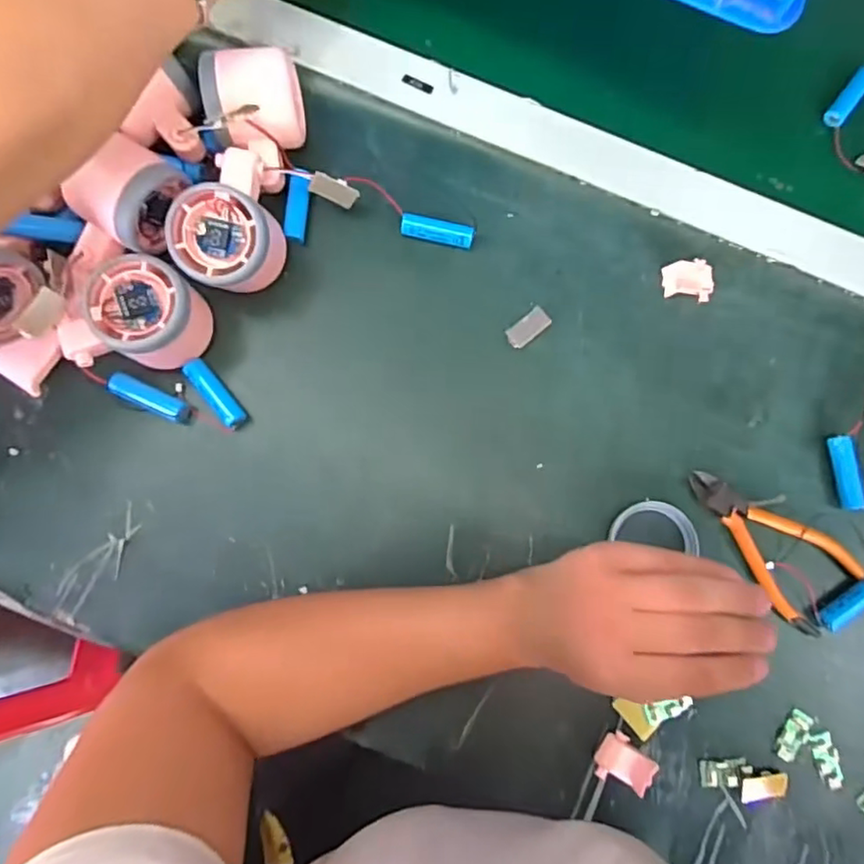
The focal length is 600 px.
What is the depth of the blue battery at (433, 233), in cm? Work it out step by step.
Endpoints: (400, 224), (474, 239)
Physical span ≈ 5.1 cm
Span in the image = √((474 − 400)² + (239 − 224)²) = 76 px
Depth = focal length × physical span / span in the image = 600 × 5.1 / 76 = 40.3 cm
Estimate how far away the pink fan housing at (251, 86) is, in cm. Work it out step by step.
Endpoints: (200, 96), (303, 96)
Physical span ≈ 6.7 cm
Span in the image = 303 − 200 = 103 px
Depth = focal length × physical span / span in the image = 600 × 6.7 / 103 = 39.0 cm
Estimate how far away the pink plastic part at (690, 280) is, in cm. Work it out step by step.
Endpoints: (661, 281), (714, 281)
Physical span ≈ 3.7 cm
Span in the image = 714 − 661 = 53 px
Depth = focal length × physical span / span in the image = 600 × 3.7 / 53 = 41.9 cm
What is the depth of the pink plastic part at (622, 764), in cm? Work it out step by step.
Endpoints: (597, 749), (655, 776)
Physical span ≈ 4.0 cm
Span in the image = √((655 − 597)² + (776 − 749)²) = 64 px
Depth = focal length × physical span / span in the image = 600 × 4.0 / 64 = 37.5 cm
